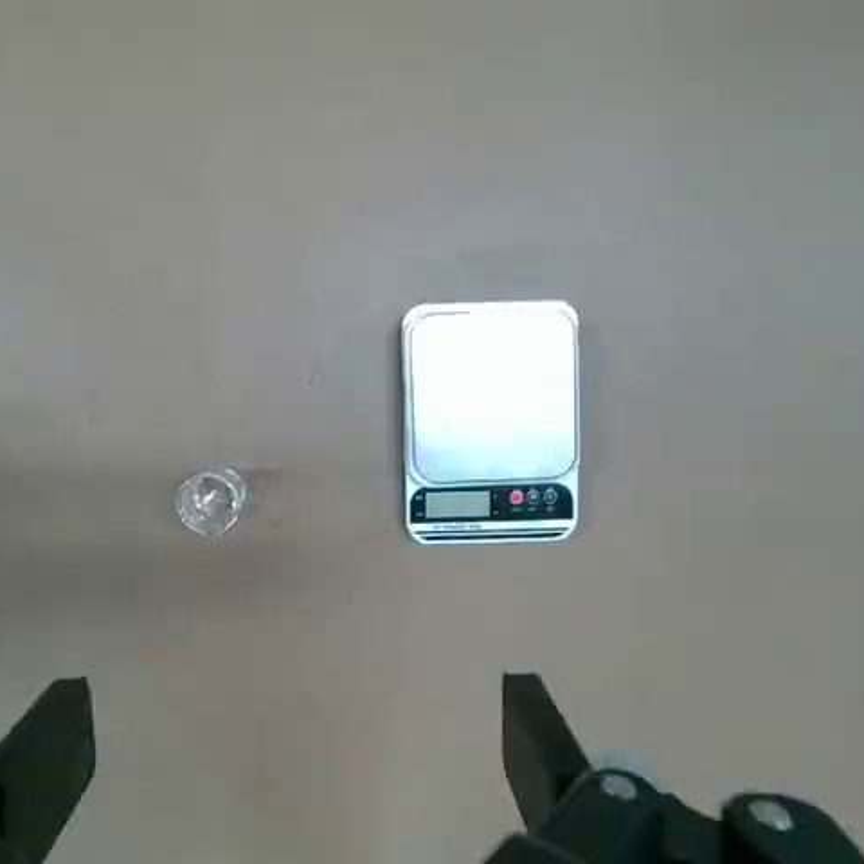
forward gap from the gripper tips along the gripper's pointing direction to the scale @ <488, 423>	423 mm
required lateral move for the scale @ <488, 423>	Right
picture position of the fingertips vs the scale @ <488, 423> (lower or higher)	Lower
